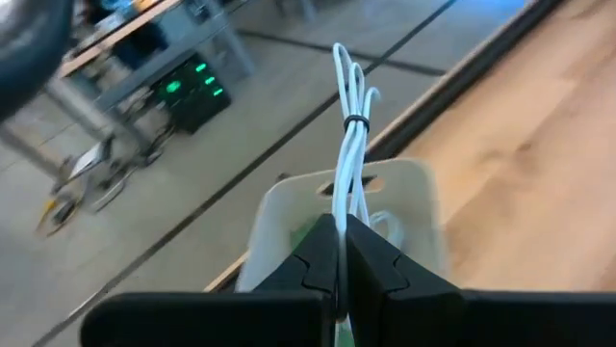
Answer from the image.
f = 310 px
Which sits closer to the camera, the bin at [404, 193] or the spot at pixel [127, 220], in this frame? bin at [404, 193]
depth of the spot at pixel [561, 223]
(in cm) 24.4
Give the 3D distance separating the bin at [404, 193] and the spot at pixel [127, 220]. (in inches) 94.9
